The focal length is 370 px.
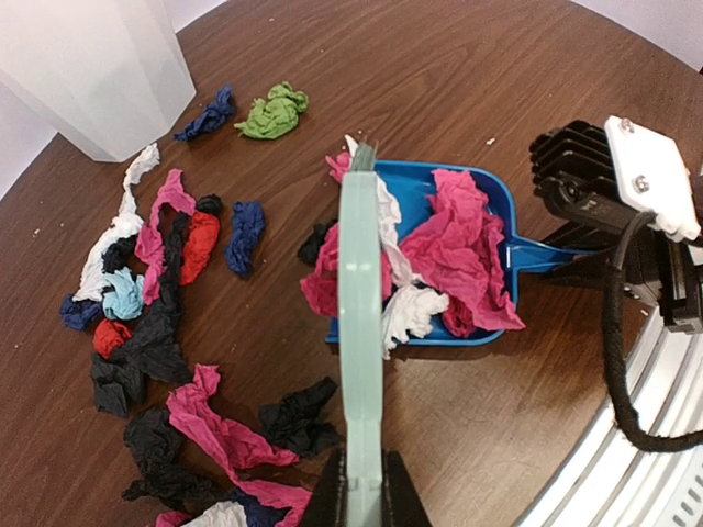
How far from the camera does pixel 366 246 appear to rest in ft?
0.285

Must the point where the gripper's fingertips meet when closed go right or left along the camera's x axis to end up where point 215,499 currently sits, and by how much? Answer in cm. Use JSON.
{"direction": "left", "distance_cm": 9.1}

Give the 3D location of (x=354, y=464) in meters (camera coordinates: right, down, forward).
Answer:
(-0.002, 0.045, 0.079)

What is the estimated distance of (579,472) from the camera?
0.597 ft

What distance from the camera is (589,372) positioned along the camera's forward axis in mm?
206

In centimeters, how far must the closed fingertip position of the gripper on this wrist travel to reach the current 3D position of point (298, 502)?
11.6

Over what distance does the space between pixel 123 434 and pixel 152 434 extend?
0.028 meters

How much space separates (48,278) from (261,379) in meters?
0.280

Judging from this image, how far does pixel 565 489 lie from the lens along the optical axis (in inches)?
7.07

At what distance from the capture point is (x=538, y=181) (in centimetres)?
12.4

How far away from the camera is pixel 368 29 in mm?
376

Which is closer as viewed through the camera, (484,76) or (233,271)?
(233,271)

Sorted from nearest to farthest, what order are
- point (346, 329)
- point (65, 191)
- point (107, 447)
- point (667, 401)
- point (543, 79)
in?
point (346, 329)
point (667, 401)
point (107, 447)
point (543, 79)
point (65, 191)

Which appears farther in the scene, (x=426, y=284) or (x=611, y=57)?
(x=611, y=57)

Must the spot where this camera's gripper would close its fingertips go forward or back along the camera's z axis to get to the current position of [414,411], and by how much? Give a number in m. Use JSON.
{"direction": "forward", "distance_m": 0.121}

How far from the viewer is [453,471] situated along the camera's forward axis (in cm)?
19.6

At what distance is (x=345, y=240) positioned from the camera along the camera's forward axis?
88 mm

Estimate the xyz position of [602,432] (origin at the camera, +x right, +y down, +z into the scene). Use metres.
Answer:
(0.156, 0.101, 0.189)

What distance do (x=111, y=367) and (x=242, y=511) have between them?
0.135m

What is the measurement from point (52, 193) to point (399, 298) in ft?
1.480

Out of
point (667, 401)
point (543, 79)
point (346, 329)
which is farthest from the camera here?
point (543, 79)

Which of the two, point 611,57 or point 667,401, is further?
point 611,57

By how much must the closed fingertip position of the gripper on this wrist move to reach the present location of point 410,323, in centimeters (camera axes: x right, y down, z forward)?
(2.7, -2.5, 11.6)

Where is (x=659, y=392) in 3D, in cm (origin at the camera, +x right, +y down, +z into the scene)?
(20.8, 8.2, 19.0)

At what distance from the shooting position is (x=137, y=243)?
0.266 m

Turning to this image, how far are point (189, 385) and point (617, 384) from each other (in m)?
0.242
